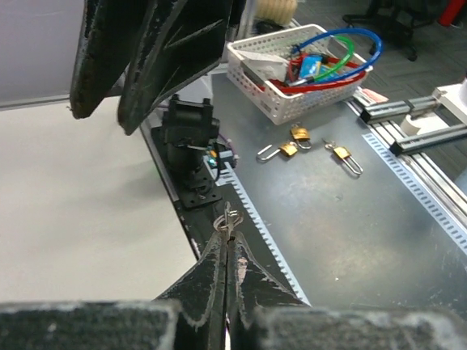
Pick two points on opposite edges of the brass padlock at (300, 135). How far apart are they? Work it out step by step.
Physical size ≈ 5.9 cm
Edge pixels: (295, 125), (307, 149)
Size in the image = √((307 − 295)² + (149 − 125)²) = 27 px
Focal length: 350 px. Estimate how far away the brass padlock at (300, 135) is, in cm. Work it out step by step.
Distance = focal length × physical size / size in the image = 350 × 5.9 / 27 = 76.5 cm
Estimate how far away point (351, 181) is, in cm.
70.0
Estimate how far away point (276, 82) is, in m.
0.788
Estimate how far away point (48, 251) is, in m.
0.499
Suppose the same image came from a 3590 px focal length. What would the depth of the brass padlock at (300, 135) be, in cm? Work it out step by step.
Distance = focal length × physical size / size in the image = 3590 × 5.9 / 27 = 784.5 cm
